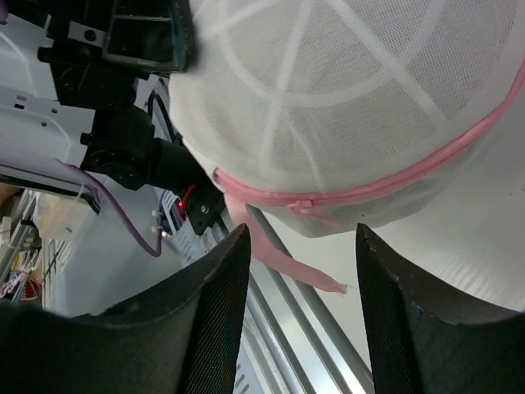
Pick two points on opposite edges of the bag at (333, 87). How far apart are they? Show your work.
True size ~ 14.1 cm
Opposite edges: (170, 87), (520, 87)
Size in the image = 520 - 170 = 350 px
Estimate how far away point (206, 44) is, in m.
0.163
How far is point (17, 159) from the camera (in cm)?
70.4
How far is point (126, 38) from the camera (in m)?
0.198
